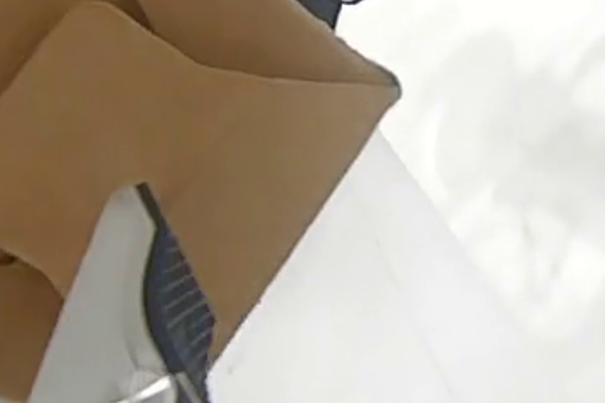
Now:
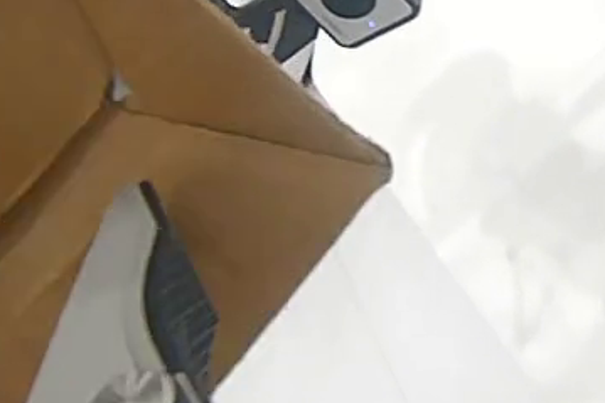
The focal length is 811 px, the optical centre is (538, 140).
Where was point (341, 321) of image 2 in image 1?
[379, 300]
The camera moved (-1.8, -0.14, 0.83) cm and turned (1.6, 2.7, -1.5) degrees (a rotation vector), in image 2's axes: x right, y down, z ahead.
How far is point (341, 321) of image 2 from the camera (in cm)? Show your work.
In image 1: (379, 300)
Lens distortion: small
Without the rotation = (379, 300) rotated by (-1.6, -2.7, 1.5) degrees = (333, 321)
Parallax in x = 333 − 341 = -8 px, too small to triangulate
Estimated depth ≈ 213.0 cm
